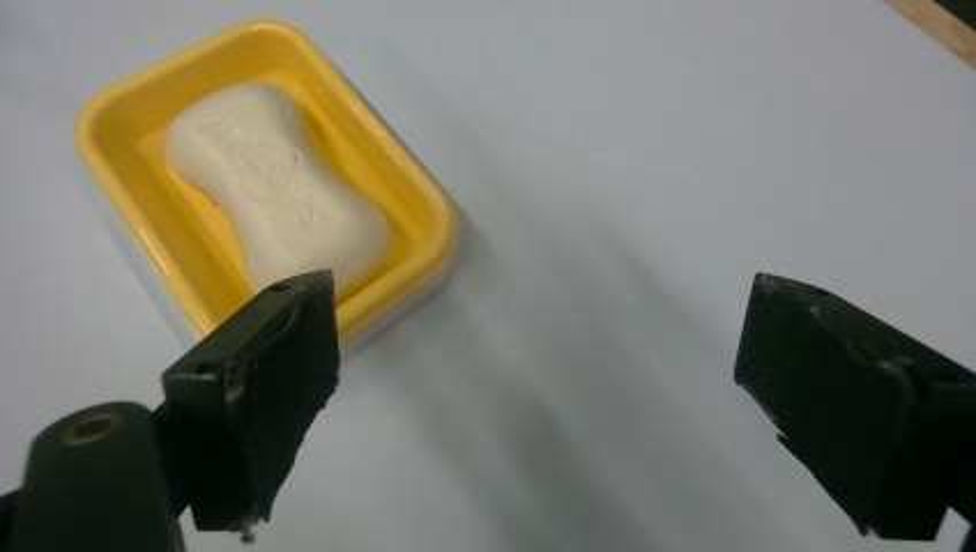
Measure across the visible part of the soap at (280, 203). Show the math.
Physical size ≈ 8.8 cm
Opposite edges: (200, 102), (349, 290)
Size in the image = √((349 - 200)² + (290 - 102)²) = 240 px
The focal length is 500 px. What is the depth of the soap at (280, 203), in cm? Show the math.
Depth = focal length · physical size / size in the image = 500 · 8.8 / 240 = 18.3 cm
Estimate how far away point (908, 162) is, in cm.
25.0
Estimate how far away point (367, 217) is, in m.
0.17
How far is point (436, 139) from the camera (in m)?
0.23
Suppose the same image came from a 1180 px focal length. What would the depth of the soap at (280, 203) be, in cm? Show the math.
Depth = focal length · physical size / size in the image = 1180 · 8.8 / 240 = 43.3 cm
